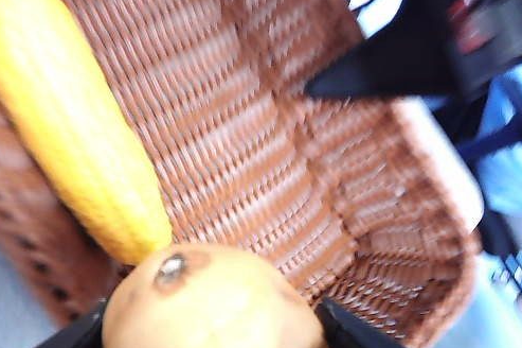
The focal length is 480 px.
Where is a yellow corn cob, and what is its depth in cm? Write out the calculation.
Position in the image: (29, 47)
Edges: (24, 143), (109, 91)
Size in the image = √((109 − 24)² + (143 − 91)²) = 100 px
True size ≈ 5.2 cm
Depth = focal length × true size ÷ size in the image = 480 × 5.2 ÷ 100 = 25.0 cm
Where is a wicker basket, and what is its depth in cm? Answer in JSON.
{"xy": [385, 257], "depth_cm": 31.2}
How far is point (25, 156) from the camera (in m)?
0.246
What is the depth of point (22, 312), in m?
0.329
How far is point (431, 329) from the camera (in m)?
0.271
